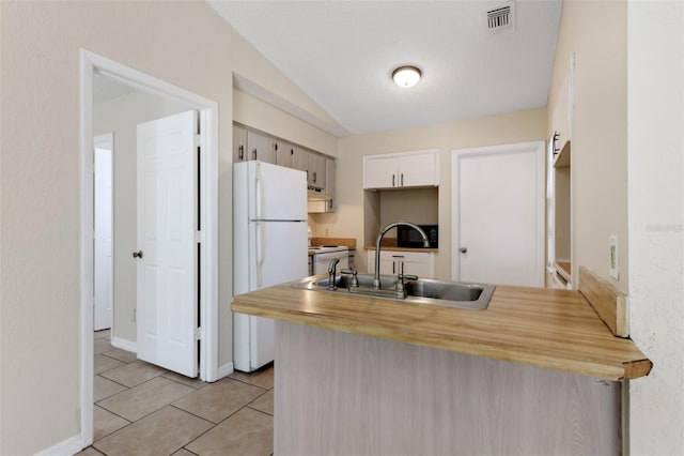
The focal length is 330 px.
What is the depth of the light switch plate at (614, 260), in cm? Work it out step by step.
Edges: (613, 235), (614, 279)
Physical size ≈ 13.2 cm
Apparent size = √((614 − 613)² + (279 − 235)²) = 44 px
Depth = focal length × physical size ÷ apparent size = 330 × 13.2 ÷ 44 = 99.0 cm
